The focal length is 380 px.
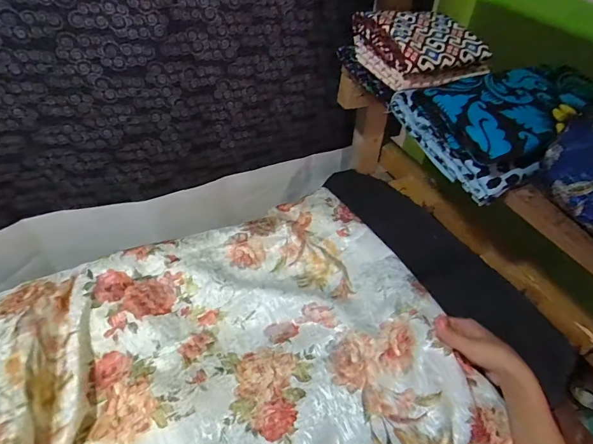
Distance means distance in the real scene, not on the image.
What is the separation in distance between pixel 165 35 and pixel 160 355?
1.531 feet

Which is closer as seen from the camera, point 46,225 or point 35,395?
point 35,395

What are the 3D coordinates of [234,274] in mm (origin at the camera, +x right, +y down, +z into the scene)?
(-96, 82, 602)

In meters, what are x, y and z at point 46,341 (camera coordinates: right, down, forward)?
(-0.302, 0.145, 0.483)

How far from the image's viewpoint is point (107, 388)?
0.478 meters

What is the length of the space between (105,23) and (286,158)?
41.9 centimetres

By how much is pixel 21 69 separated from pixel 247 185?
0.457 meters

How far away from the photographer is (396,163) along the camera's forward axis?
83.8 cm

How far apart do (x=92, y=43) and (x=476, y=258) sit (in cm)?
68.8

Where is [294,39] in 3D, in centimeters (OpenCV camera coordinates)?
(-0.2, -33.3, 69.9)

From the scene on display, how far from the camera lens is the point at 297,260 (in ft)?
2.078

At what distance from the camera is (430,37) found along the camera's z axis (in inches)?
22.45

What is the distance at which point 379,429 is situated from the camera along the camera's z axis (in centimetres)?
45.0

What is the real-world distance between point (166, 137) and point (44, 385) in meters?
0.422

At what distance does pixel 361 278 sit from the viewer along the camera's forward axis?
23.49 inches

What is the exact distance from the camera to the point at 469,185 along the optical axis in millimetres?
451

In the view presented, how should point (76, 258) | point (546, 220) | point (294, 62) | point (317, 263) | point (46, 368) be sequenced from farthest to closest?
1. point (76, 258)
2. point (294, 62)
3. point (317, 263)
4. point (46, 368)
5. point (546, 220)

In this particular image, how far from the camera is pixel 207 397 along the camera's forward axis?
463mm

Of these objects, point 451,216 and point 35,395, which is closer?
point 35,395

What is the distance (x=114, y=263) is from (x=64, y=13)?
1.142 ft

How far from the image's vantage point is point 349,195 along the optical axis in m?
0.831

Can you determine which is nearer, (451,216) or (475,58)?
(475,58)

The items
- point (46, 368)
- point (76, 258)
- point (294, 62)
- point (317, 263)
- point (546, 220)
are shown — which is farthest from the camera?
point (76, 258)
